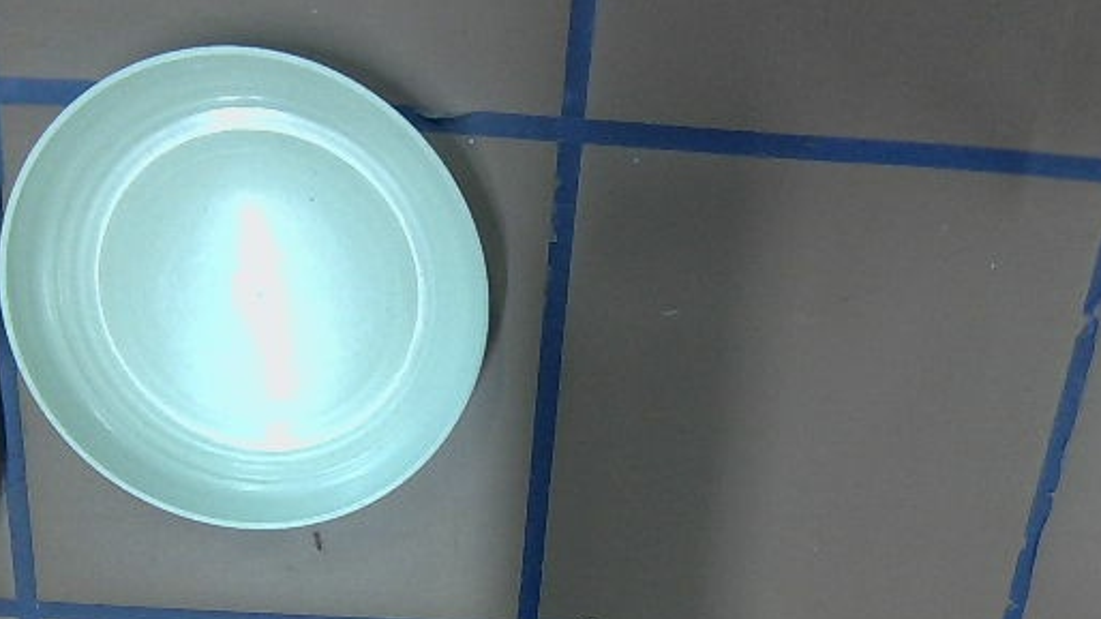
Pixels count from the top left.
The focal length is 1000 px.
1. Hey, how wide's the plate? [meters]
About 0.194m.
